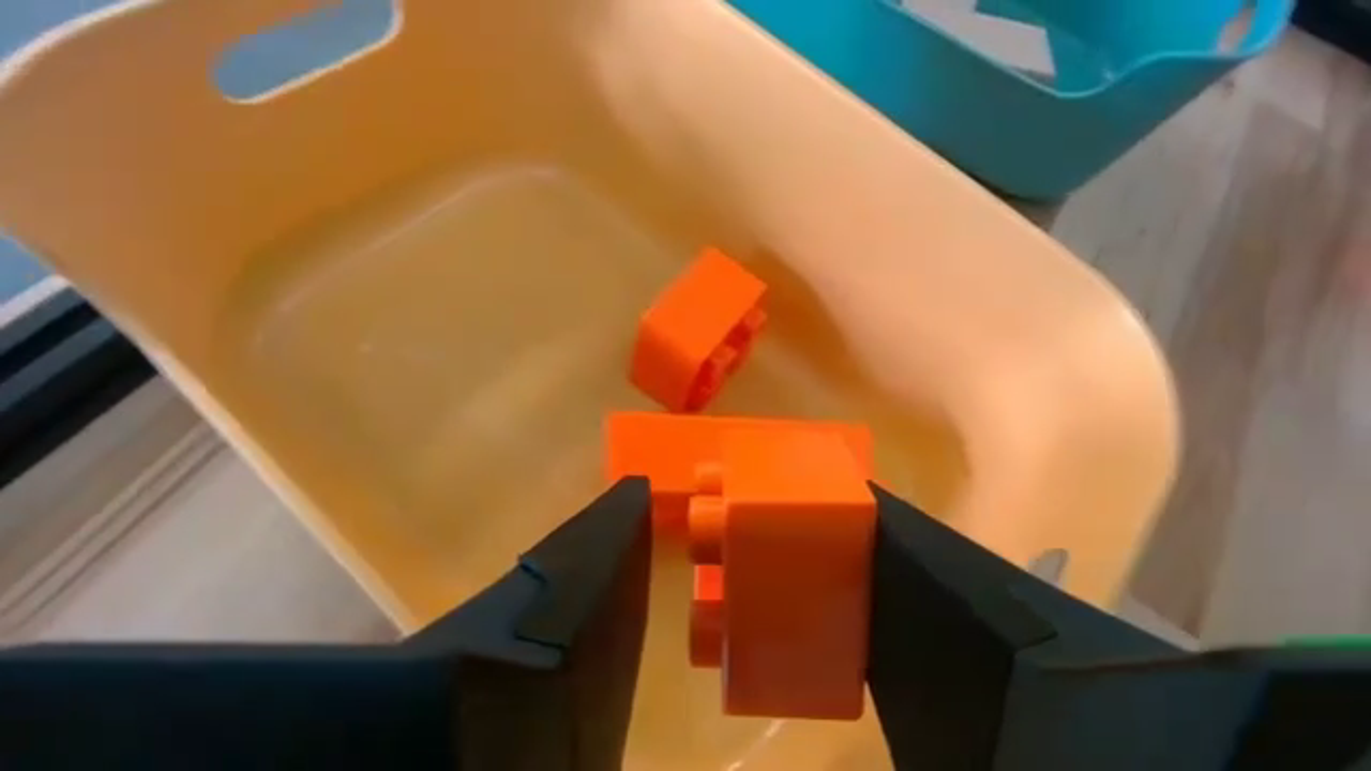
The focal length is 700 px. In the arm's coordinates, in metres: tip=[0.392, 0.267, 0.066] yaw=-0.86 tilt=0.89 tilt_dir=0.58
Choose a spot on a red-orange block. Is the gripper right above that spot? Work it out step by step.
Red-orange block: at (789, 590)
Going straight down, the gripper lands at: (755, 513)
Gap right in the image ≈ 0.000 m
Gap up in the image ≈ -0.017 m
Image right, in the arm's axes = (cos(yaw), sin(yaw)) = (cos(-0.86), sin(-0.86)) = (0.652, -0.758)
Image up, in the arm's axes = (-sin(yaw), cos(yaw)) = (0.758, 0.652)
Move = gap right × image right + gap up × image up = 0.000 × (0.652, -0.758) + (-0.017) × (0.758, 0.652) = (-0.013, -0.011) m
Goal = tip + move = (0.392, 0.267) + (-0.013, -0.011) = (0.379, 0.256) m
Length of the move = √((-0.013)² + (-0.011)²) = 0.017 m
Lined up (within 0.02 m)? 0.017 < 0.02, so yes
